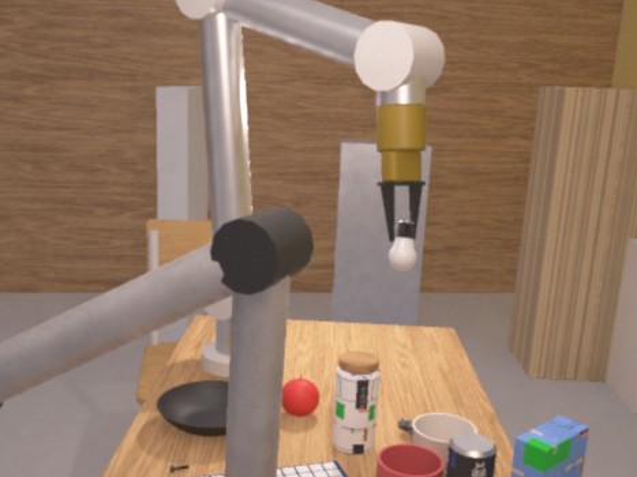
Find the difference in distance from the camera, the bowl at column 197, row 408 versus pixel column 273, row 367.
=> around 550 millimeters
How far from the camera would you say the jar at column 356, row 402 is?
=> around 1011 millimeters
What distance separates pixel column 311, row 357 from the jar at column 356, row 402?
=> around 393 millimeters
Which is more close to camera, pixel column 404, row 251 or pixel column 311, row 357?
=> pixel column 404, row 251
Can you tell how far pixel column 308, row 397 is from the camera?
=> around 1123 millimeters
